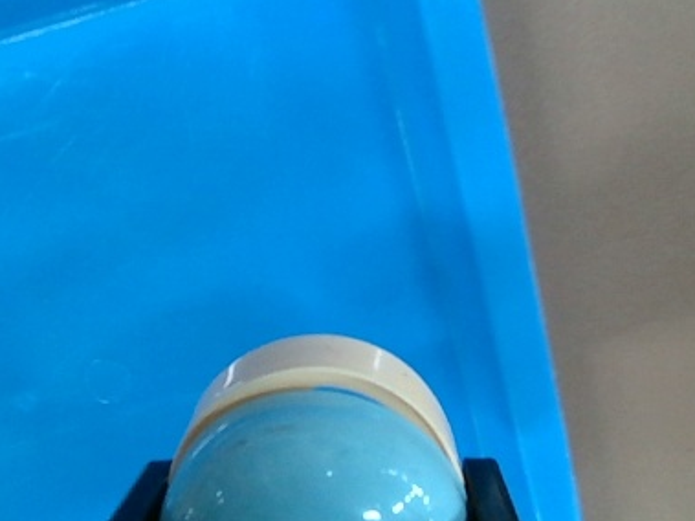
Tell me whether the point at (198,292) is closer to the camera than the pale-blue bell seen at (312,512). True or false?
=> false
Tell me whether the point at (461,39) is closer to the camera than the point at (138,63). True or false?
=> true
What's the as-the-crow-flies distance from the point at (540,169) to the pale-blue bell seen at (312,512)?
=> 13.0 centimetres
I want to know how far the point at (266,151) is from the camera.
=> 20.4 centimetres
Camera distance of the point at (540,169)?
=> 21.0 centimetres
how far away is the point at (283,103) from the point at (198,292)
=> 6.5 centimetres
How far from the camera would you say the point at (536,395) is?
=> 20.3 centimetres
